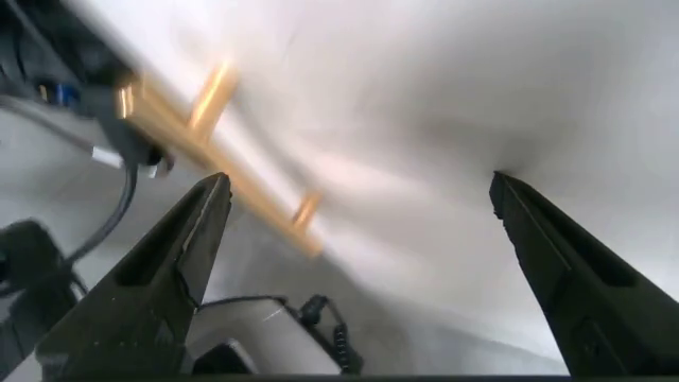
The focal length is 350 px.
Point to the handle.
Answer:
(218, 159)

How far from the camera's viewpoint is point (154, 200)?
2.494 feet
